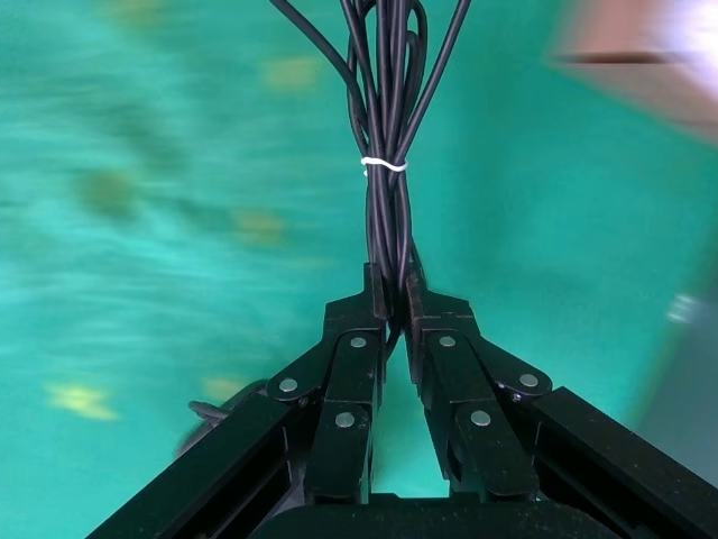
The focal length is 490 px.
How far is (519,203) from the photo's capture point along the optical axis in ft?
0.874

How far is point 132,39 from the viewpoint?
163 millimetres

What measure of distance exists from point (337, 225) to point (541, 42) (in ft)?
0.430

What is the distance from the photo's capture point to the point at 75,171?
0.171 meters

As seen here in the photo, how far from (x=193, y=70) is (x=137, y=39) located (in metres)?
0.020

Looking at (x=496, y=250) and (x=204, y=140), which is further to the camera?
(x=496, y=250)

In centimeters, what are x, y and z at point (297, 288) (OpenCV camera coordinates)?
(-2.8, 0.9, 22.7)

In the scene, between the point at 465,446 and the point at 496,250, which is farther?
the point at 496,250

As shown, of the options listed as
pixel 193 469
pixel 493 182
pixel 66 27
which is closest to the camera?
pixel 193 469

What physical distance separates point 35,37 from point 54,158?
0.123ft

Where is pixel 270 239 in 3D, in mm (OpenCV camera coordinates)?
(-38, -13, 213)

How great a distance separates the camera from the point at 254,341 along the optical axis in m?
0.229

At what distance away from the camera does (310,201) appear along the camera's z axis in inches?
8.44

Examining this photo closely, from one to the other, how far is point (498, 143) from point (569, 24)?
2.55 inches

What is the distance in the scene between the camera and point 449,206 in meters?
0.246

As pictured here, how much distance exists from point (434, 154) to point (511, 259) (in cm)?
8.6

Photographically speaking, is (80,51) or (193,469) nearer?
(193,469)

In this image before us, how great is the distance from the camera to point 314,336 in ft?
0.792

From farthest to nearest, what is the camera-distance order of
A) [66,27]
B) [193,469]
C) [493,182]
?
[493,182]
[66,27]
[193,469]

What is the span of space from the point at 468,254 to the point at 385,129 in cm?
14.4

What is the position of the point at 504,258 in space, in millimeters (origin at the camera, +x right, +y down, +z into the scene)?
(82, -6, 277)

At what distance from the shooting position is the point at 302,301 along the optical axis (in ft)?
0.757

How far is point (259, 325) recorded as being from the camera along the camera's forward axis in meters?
0.226
